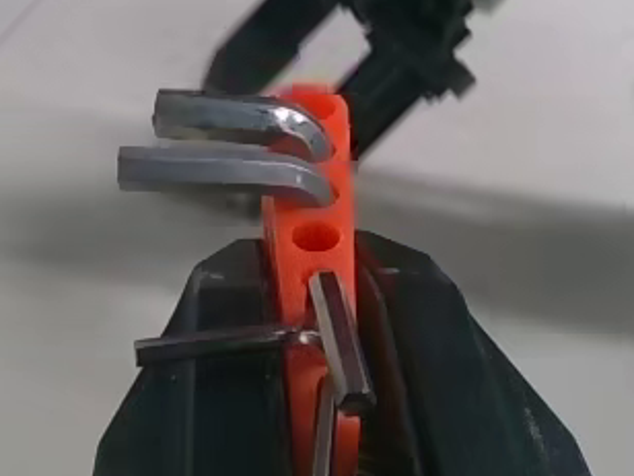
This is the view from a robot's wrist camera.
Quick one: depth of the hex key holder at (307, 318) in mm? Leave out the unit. 75
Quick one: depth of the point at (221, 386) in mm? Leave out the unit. 67
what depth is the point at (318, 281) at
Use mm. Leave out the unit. 77
